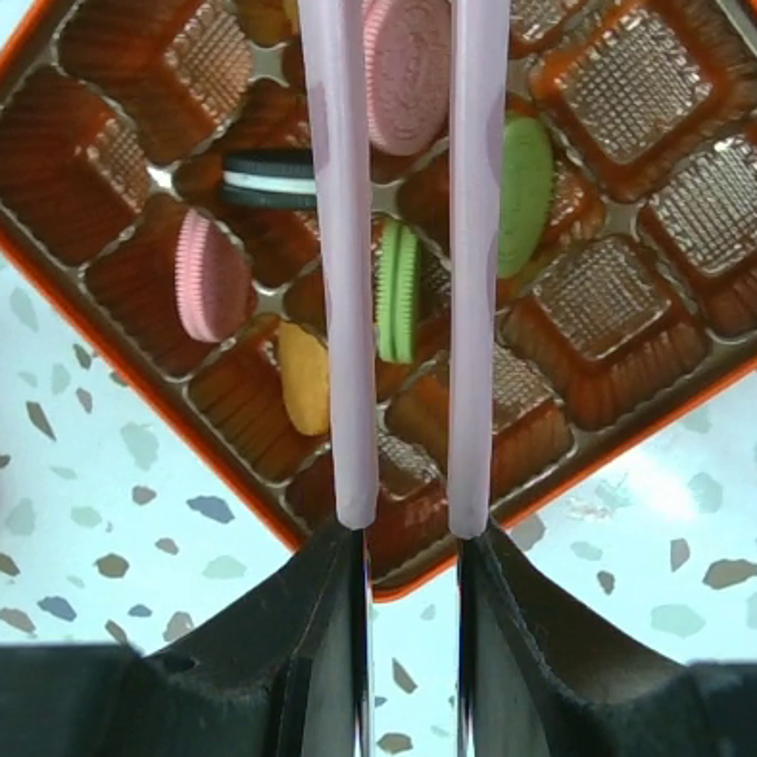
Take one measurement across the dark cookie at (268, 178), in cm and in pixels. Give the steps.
Real size ≈ 1.5 cm
Edge pixels: (268, 150), (268, 208)
Size in pixels = 208 - 150 = 58 px
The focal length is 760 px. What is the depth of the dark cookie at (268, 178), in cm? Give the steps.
Depth = focal length × real size / size in pixels = 760 × 1.5 / 58 = 19.7 cm
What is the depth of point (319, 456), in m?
0.238
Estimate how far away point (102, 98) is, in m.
0.204
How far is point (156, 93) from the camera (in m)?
0.226
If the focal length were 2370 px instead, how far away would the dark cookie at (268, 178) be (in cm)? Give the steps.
Depth = focal length × real size / size in pixels = 2370 × 1.5 / 58 = 61.3 cm
